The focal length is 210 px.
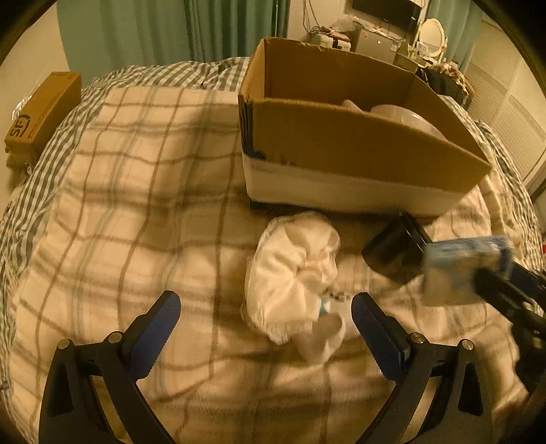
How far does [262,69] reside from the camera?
0.170m

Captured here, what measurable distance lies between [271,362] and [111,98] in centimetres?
39.0

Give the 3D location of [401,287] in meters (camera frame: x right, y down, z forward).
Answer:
(0.129, 0.051, 0.163)

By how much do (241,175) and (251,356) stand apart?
15.9 centimetres

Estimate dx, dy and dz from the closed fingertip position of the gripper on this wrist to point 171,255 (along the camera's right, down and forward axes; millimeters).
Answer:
(-80, -16, 38)

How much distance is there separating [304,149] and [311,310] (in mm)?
94

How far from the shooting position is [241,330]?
0.136 meters

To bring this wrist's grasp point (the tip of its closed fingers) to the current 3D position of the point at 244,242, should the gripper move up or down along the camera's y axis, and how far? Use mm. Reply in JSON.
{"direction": "up", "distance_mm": 28}

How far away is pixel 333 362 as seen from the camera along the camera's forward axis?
128 mm

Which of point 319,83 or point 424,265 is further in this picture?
point 319,83

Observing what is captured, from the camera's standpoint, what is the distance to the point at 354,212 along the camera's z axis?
0.162m

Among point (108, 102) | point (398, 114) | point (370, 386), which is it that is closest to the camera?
point (370, 386)

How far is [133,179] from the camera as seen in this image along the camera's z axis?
18.8cm

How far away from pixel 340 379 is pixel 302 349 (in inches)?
1.40

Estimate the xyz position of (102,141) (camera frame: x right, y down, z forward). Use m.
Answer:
(-0.199, -0.113, 0.181)

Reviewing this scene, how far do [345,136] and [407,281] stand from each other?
14.0 cm

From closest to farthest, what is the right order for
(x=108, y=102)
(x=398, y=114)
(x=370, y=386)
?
(x=370, y=386) → (x=398, y=114) → (x=108, y=102)

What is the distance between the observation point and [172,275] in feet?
0.503

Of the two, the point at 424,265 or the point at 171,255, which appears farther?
the point at 171,255

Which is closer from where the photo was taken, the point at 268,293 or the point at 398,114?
the point at 268,293

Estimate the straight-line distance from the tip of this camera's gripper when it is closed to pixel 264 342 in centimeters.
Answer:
4.3

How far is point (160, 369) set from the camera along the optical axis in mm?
120

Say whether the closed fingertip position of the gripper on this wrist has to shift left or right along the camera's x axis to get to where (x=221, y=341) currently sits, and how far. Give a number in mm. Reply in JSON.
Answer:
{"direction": "left", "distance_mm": 29}

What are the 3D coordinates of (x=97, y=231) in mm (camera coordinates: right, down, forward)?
(-168, -3, 161)

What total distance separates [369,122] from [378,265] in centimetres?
12.0

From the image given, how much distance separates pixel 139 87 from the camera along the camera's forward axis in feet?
0.720

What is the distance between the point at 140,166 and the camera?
196mm
